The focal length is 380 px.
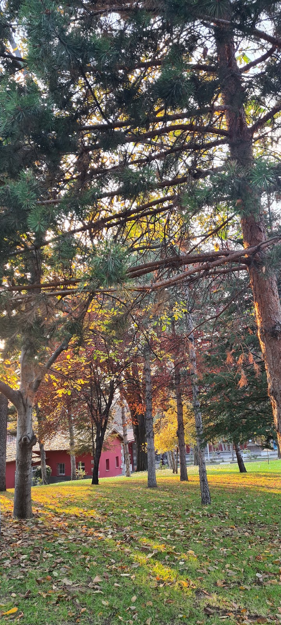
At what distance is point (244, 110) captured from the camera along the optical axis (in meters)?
4.89

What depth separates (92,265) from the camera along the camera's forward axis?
3.39 metres

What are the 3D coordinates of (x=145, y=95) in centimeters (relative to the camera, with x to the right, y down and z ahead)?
(6, -248, 439)

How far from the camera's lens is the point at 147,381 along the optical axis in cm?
1468

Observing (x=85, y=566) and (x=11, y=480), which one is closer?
(x=85, y=566)

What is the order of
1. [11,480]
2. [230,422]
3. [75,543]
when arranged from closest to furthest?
1. [75,543]
2. [230,422]
3. [11,480]

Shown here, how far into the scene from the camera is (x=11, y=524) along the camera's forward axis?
761cm

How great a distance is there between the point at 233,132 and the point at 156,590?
19.6ft

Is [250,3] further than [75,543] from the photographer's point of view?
No

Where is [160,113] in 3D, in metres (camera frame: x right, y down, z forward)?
(0.27, -2.65, 5.10)

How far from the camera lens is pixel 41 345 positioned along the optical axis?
5324mm

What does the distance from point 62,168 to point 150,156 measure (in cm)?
122

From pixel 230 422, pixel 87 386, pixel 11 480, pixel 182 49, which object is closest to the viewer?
pixel 182 49

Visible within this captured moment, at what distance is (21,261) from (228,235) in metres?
4.97

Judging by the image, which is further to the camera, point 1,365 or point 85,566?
point 1,365

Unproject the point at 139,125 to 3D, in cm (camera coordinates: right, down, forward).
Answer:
(-1, -225, 461)

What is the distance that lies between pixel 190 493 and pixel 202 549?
6.37 meters

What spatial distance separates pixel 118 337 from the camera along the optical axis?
518 centimetres

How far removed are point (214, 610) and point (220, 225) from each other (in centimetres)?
451

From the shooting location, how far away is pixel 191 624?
4207 millimetres

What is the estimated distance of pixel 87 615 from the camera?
4.29m

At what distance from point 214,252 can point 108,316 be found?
6639 mm

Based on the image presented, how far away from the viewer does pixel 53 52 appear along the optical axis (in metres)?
3.69
